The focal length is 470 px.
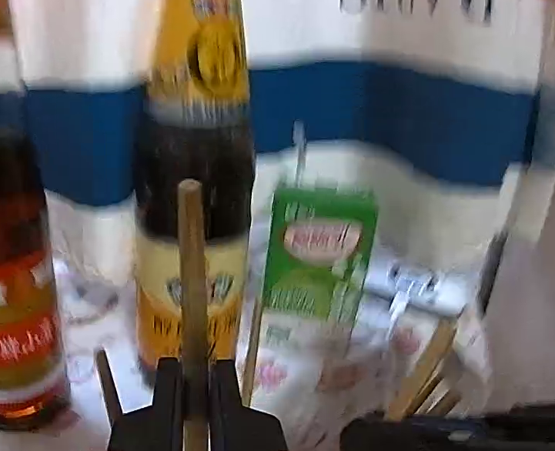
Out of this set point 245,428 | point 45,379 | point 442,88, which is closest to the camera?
point 245,428

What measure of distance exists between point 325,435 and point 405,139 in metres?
0.212

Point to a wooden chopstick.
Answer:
[192,268]

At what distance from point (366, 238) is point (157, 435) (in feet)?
0.703

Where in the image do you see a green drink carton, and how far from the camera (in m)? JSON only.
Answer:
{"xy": [319, 261], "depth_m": 0.290}

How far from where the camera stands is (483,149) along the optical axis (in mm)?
247

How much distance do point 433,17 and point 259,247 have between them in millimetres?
179

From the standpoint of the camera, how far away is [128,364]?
27.1cm

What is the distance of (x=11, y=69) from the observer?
0.167 metres

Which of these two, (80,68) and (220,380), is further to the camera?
(80,68)

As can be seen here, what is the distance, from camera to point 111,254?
23.7 centimetres

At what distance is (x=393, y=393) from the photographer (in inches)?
13.82

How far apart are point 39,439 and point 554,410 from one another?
24.3 centimetres

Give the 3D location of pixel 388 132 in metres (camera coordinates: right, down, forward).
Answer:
(0.073, -0.059, 0.296)

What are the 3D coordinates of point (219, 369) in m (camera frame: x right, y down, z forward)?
(-0.014, 0.036, 0.115)

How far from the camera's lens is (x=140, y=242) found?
0.228 meters

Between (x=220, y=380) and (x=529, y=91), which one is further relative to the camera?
(x=529, y=91)

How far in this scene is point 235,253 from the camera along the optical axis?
0.230 meters

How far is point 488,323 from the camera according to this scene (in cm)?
39.8
